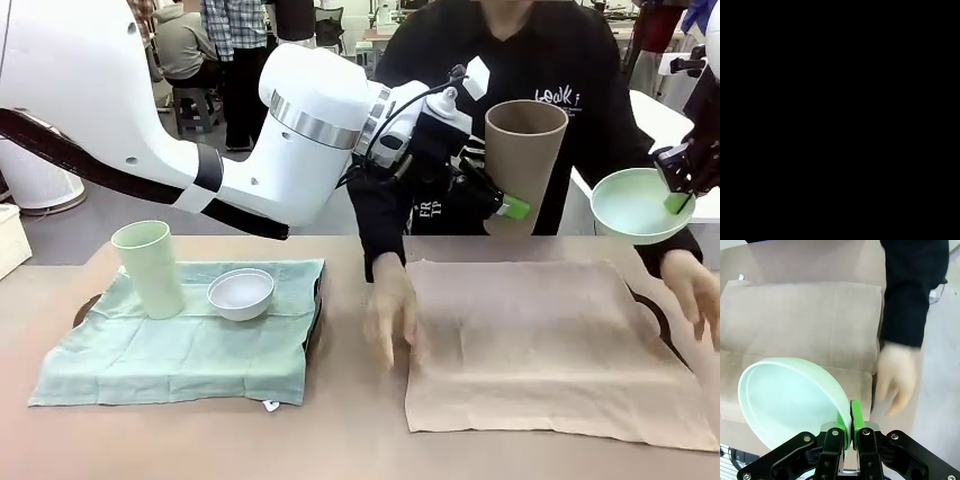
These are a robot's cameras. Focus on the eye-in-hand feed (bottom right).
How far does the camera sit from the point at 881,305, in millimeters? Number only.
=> 389
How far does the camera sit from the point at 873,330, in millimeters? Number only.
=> 395
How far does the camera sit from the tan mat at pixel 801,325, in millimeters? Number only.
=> 400
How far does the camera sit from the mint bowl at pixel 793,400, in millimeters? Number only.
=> 168
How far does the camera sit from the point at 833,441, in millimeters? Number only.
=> 96
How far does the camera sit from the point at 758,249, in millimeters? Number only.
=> 393
